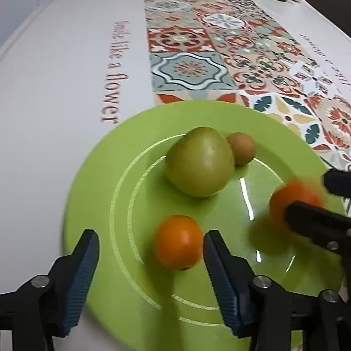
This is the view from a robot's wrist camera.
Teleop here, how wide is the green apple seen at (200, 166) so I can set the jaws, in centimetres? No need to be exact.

5 centimetres

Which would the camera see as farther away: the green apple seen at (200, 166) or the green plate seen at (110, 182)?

The green plate

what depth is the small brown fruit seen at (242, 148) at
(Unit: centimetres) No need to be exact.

18 centimetres

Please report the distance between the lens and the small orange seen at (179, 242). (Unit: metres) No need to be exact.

0.13 metres

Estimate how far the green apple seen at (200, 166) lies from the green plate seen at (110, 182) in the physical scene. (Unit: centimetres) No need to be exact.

7 centimetres

